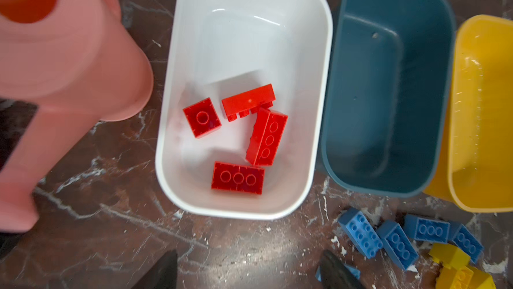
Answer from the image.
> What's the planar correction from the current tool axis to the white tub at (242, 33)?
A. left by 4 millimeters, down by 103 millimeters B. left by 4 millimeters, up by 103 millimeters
B
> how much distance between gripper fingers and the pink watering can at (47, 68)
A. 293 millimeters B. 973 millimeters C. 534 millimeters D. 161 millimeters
D
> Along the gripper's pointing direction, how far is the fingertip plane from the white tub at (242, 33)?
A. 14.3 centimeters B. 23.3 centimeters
B
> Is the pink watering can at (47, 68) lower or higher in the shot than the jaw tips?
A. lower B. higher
B
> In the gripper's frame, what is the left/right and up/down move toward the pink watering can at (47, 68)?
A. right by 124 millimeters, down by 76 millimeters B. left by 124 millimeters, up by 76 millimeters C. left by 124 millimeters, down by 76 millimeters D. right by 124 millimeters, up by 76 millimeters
B
